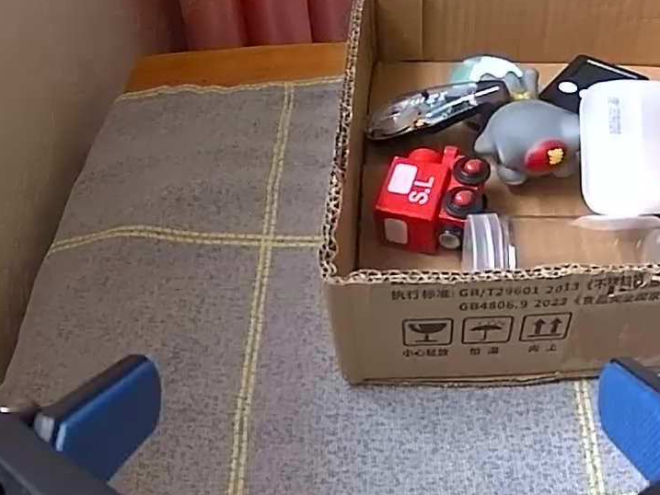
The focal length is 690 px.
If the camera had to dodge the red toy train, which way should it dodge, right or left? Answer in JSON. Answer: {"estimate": "left"}
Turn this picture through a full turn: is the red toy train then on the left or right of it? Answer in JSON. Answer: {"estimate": "right"}
